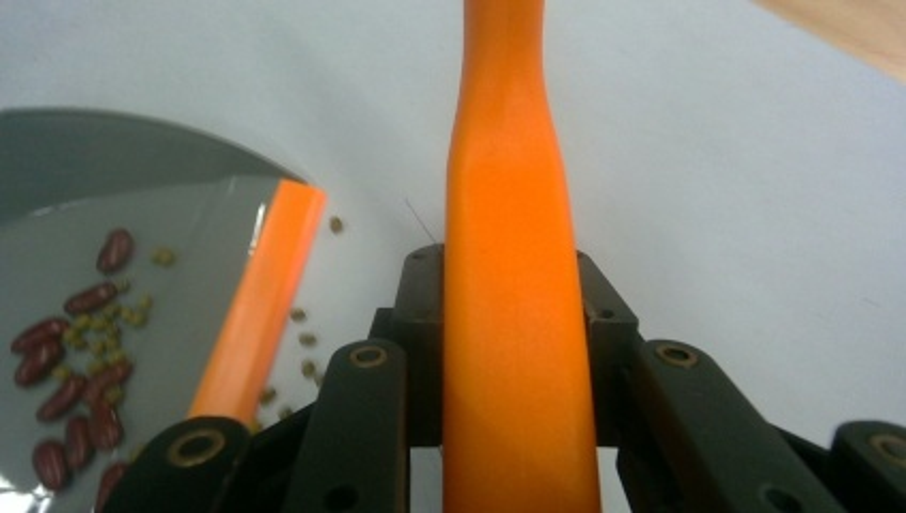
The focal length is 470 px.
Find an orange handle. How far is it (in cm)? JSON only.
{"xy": [520, 464], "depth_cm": 6.6}
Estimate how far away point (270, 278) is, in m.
0.153
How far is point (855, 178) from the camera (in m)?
0.173
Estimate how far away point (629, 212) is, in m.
0.169
